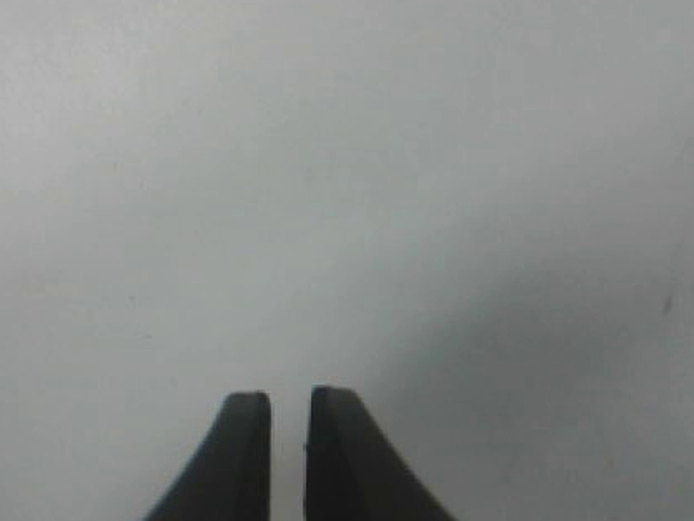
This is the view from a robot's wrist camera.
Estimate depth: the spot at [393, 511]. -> The estimated depth of the spot at [393, 511] from the camera is 85 mm.
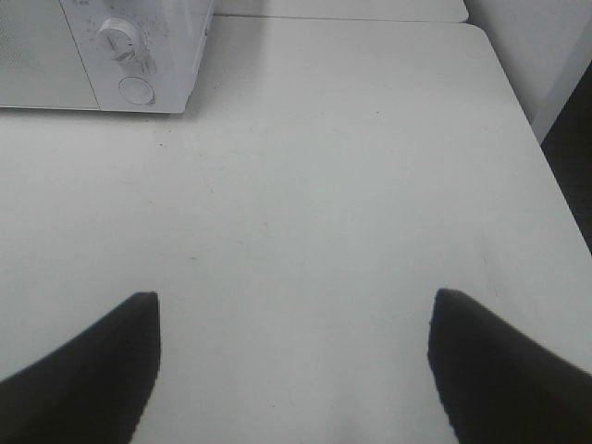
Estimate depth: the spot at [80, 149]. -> The estimated depth of the spot at [80, 149] from the camera is 497 mm.
